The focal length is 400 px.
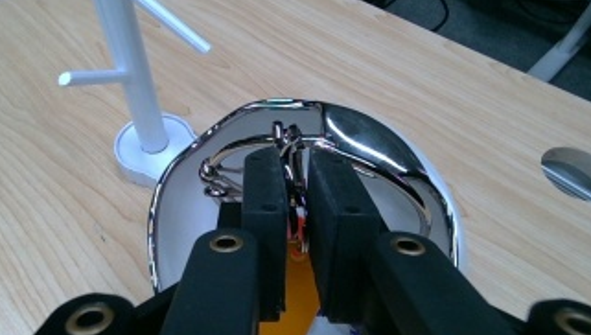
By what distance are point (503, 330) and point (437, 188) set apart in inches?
4.08

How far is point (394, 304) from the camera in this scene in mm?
64

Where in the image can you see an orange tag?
[291, 315]

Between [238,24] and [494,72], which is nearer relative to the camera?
[494,72]

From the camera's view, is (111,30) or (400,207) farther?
(111,30)

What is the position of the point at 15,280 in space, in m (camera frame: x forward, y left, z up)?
(0.231, 0.172, -0.070)

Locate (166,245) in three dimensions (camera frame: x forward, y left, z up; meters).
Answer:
(0.178, 0.059, -0.036)

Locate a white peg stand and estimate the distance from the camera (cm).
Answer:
(118, 39), 20.7 cm

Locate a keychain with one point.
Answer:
[286, 144]

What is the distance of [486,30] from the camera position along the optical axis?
5.006 feet

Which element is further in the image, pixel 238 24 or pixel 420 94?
pixel 238 24

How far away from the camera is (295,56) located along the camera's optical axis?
14.72 inches

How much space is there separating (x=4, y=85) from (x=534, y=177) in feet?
1.434

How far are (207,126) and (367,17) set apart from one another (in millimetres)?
212

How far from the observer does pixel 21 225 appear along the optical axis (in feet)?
0.830

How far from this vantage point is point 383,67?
0.370 m

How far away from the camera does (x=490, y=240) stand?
270 mm

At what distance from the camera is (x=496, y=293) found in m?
0.249

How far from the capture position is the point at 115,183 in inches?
10.94

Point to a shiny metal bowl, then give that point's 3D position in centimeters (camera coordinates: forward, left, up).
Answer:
[367, 129], at (15.9, -2.8, 1.5)

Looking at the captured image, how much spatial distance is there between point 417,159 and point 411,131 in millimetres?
178
